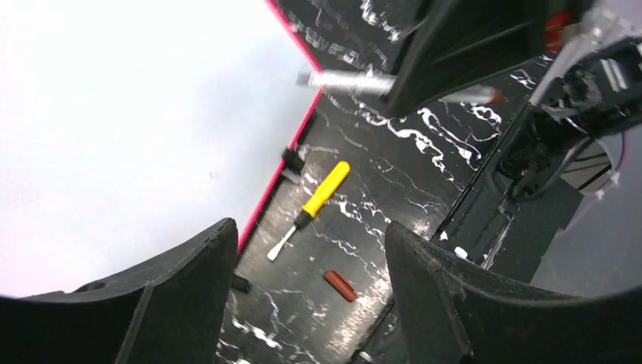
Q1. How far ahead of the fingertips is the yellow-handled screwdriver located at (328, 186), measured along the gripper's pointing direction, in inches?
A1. Around 6.7in forward.

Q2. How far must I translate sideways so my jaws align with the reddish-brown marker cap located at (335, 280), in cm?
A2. Best guess: 2.5cm right.

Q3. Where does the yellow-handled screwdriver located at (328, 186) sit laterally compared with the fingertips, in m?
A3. 0.019m right to line up with the yellow-handled screwdriver located at (328, 186).

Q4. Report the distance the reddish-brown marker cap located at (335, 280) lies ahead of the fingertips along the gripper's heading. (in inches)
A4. I'd say 2.8in.

